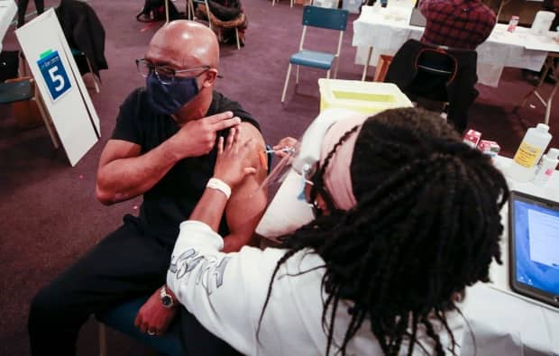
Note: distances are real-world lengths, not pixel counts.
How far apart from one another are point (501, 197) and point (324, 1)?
597 centimetres

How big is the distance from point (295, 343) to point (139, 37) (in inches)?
208

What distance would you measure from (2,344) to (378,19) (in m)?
3.62

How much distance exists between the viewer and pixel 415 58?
268 centimetres

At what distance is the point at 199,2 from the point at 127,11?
174 cm

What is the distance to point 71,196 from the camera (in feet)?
7.66

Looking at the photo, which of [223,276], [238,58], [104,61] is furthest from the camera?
[238,58]

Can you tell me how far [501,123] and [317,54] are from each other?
6.64 ft

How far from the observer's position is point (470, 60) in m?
2.58

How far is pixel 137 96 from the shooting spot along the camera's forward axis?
4.38ft

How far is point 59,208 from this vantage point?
7.38 feet

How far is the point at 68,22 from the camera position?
10.00 ft

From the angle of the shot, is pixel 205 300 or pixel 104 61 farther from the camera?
pixel 104 61

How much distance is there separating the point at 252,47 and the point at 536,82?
3852 mm

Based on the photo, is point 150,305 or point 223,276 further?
point 150,305

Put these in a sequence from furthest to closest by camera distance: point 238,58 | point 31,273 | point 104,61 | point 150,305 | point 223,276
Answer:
point 238,58
point 104,61
point 31,273
point 150,305
point 223,276

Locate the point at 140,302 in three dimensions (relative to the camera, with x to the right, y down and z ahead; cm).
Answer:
(-46, 41, 118)

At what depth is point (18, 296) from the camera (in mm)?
1726

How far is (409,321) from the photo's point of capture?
2.35 feet

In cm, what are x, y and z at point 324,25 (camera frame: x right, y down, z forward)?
(46, -158, 375)

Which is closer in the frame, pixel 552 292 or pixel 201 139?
pixel 552 292

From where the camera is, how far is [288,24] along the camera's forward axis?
6.32 m

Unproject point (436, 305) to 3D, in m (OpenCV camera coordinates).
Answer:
(0.28, 0.22, 0.63)
